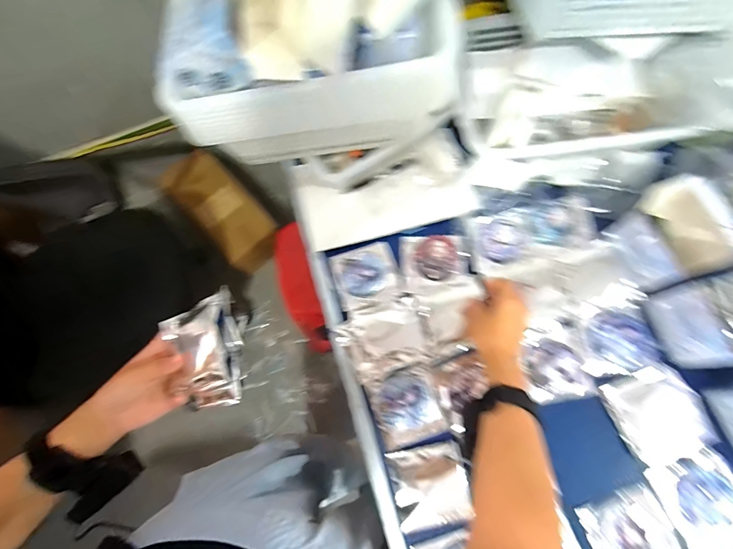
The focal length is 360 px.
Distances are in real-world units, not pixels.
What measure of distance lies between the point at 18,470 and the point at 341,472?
32.02 inches

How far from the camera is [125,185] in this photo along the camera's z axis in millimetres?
1432

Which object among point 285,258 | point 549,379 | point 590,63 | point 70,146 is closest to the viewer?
point 549,379

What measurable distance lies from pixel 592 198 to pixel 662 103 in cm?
18.3

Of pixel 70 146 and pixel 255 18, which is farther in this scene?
pixel 70 146

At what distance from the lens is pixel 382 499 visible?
489 millimetres

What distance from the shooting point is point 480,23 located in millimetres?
570

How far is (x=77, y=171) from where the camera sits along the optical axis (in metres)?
1.327

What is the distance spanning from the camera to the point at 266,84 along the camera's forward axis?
1.274ft

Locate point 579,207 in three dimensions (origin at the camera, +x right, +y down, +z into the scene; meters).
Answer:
(0.339, -0.106, 0.571)

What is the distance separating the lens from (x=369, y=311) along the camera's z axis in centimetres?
53.9

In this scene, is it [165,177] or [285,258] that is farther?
[165,177]

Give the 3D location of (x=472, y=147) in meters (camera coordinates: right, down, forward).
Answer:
(0.158, -0.190, 0.534)

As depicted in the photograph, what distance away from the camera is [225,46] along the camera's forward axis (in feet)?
1.305

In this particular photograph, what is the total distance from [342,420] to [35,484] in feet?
3.149

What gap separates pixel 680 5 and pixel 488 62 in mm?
242

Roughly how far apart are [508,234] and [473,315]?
17.1 centimetres

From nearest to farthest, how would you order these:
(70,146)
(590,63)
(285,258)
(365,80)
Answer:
(365,80)
(590,63)
(285,258)
(70,146)

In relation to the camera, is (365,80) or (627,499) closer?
(365,80)

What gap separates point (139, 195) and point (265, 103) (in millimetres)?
1373

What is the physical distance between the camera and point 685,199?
46.8 centimetres

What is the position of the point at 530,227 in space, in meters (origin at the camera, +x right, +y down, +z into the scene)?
(0.262, -0.076, 0.570)

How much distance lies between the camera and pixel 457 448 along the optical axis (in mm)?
488
